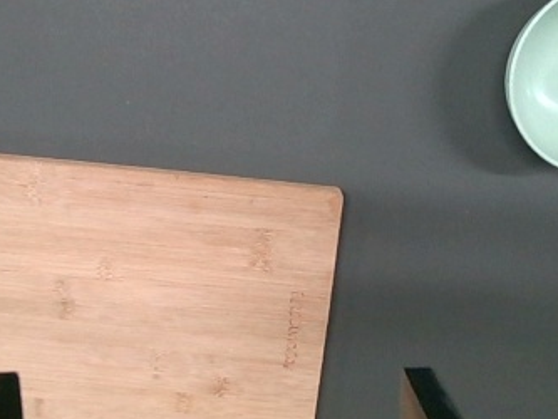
Find the depth of the surface at (528, 4). A rough figure will do. Answer in a sentence. I'd say 473 mm.
Find the depth of the surface at (161, 12). A rough figure will do. Answer in a sentence. I'd say 472 mm.
Find the depth of the surface at (299, 342). A rough figure will do. Answer in a sentence. I'd say 533 mm.
Find the depth of the surface at (62, 114). A rough figure will do. Answer in a sentence. I'd say 493 mm.
Find the depth of the surface at (465, 253). A rough figure will do. Answer in a sentence. I'd say 528 mm.
Find the depth of the surface at (44, 139). A rough figure will do. Answer in a sentence. I'd say 498 mm.
